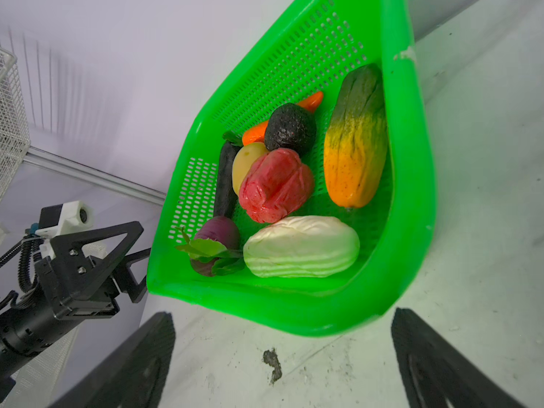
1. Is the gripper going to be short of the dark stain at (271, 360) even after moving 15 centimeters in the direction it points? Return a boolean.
False
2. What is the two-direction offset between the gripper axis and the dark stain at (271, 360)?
Left by 0.7 centimeters, then down by 17.0 centimeters
